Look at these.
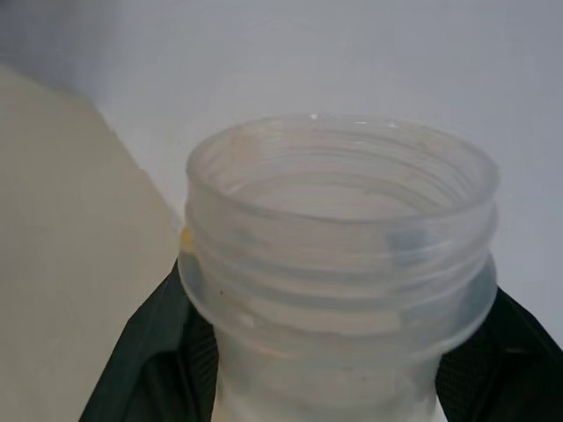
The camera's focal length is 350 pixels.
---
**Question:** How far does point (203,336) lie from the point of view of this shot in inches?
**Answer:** 3

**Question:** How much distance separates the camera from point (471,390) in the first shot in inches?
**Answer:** 3

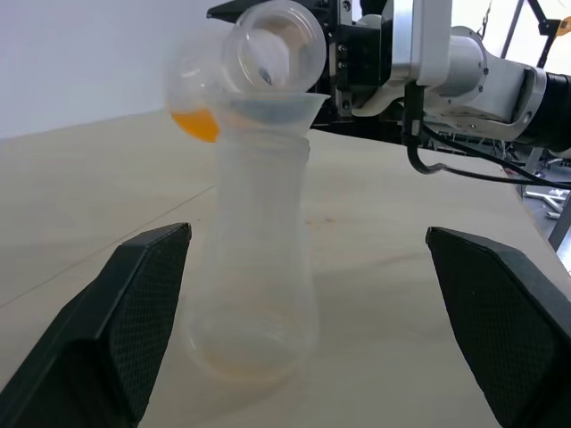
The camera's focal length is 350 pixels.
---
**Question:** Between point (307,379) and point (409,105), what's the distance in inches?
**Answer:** 7

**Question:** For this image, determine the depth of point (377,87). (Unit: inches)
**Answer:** 8

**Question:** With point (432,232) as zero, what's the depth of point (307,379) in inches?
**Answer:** 3

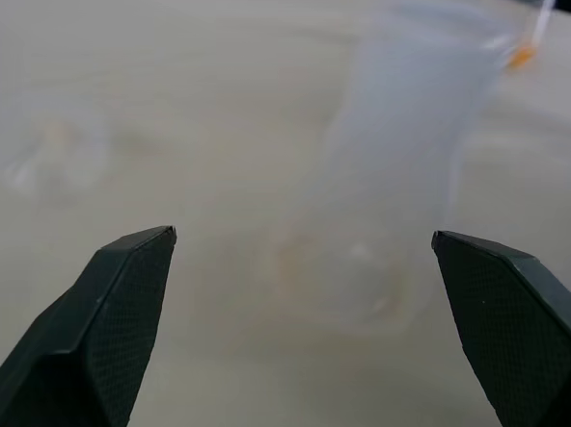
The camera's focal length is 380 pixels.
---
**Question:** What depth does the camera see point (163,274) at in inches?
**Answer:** 4

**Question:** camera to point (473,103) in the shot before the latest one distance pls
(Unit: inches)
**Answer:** 11

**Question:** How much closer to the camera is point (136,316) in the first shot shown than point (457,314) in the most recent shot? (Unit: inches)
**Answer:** 1

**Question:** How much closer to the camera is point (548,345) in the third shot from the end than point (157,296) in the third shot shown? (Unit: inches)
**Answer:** 1

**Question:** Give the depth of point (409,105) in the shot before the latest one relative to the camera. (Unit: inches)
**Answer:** 8

